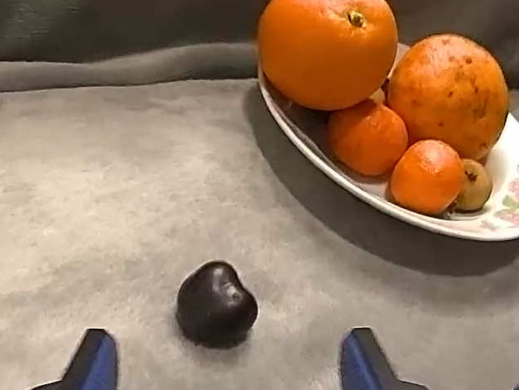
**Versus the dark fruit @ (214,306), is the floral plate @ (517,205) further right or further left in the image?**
right

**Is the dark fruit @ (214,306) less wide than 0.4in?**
no

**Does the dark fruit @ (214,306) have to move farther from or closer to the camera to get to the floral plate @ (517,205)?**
farther

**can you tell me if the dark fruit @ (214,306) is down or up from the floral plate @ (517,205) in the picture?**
down

